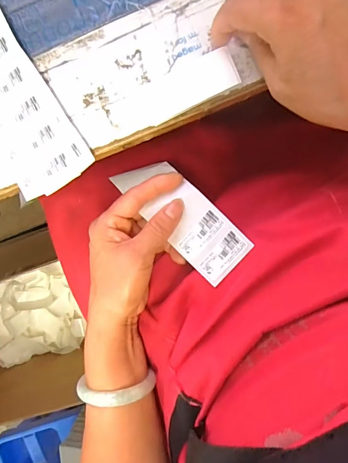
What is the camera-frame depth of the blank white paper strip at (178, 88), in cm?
28.3
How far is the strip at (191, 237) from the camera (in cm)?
31.5
